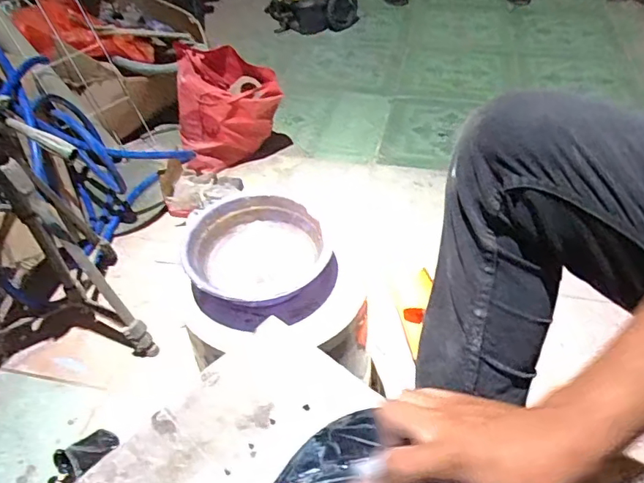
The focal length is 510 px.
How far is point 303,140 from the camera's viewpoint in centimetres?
152.3

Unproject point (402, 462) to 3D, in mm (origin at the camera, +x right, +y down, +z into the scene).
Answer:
(52, 143, 334)

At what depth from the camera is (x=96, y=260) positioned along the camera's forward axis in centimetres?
115.6

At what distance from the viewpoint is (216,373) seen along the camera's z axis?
52.9 cm

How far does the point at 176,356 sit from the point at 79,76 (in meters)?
0.81

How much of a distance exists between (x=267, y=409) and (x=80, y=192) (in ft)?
3.40

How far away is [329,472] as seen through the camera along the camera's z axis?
0.41 metres

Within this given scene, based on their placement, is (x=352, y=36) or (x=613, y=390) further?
(x=352, y=36)

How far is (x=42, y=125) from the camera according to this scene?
3.389 ft

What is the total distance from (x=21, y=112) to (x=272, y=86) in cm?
61.1

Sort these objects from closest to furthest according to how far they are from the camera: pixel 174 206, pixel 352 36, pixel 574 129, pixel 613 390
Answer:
pixel 613 390 < pixel 574 129 < pixel 174 206 < pixel 352 36

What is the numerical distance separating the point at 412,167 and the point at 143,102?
774 millimetres

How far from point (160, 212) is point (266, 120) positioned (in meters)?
0.37

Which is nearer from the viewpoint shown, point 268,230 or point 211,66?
point 268,230

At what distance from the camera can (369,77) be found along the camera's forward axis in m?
1.79

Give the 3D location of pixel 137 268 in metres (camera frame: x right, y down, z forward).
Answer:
(-0.434, 0.063, 1.208)

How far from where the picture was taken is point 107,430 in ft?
3.01

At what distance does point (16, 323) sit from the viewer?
100.7 cm

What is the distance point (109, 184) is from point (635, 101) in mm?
1555

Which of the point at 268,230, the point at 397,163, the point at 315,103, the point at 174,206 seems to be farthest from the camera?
the point at 315,103

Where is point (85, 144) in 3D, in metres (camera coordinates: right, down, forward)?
(-0.511, -0.209, 1.108)

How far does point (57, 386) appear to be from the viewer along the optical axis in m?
0.99
